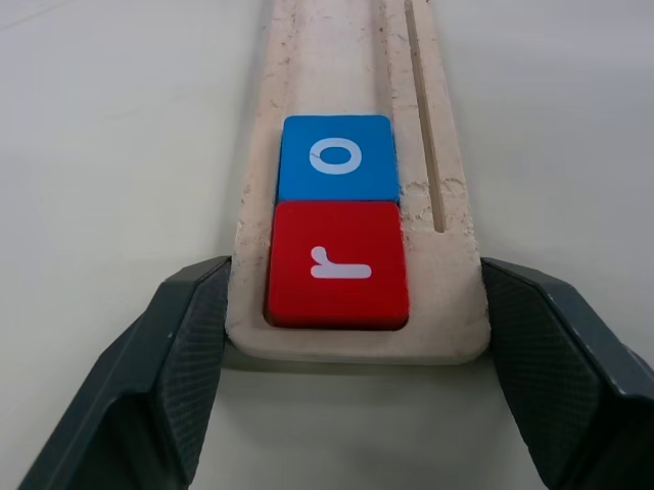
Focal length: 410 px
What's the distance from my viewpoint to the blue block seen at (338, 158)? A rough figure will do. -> 11 cm.
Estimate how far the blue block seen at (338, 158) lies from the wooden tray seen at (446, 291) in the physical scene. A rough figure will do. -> 4 cm.
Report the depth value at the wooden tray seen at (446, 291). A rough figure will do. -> 9 cm.
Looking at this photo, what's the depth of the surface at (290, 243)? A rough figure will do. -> 9 cm.
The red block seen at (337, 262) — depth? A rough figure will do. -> 9 cm.
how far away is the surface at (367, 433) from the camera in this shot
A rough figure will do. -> 9 cm.
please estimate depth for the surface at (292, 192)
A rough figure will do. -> 10 cm.
